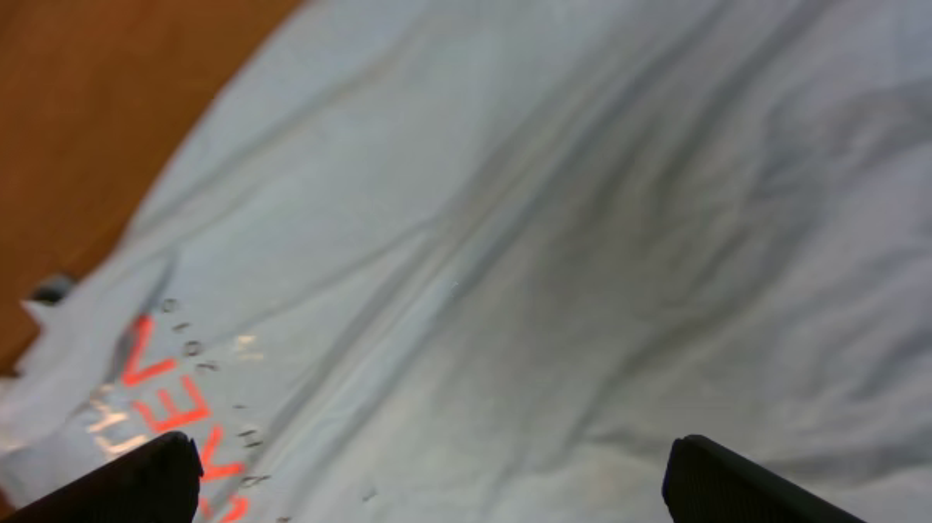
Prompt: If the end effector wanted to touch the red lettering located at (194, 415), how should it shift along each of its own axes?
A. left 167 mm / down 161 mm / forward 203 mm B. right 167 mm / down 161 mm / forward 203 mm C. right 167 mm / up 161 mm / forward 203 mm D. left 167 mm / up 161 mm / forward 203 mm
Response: A

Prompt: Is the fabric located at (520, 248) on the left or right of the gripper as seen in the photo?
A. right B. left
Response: A

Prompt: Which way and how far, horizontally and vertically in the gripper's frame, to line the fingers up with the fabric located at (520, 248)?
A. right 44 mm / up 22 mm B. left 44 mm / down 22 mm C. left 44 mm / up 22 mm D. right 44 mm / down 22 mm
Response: D

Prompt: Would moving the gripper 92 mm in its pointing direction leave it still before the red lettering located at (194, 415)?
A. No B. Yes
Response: B

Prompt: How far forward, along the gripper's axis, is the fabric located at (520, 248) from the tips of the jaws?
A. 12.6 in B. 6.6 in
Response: B

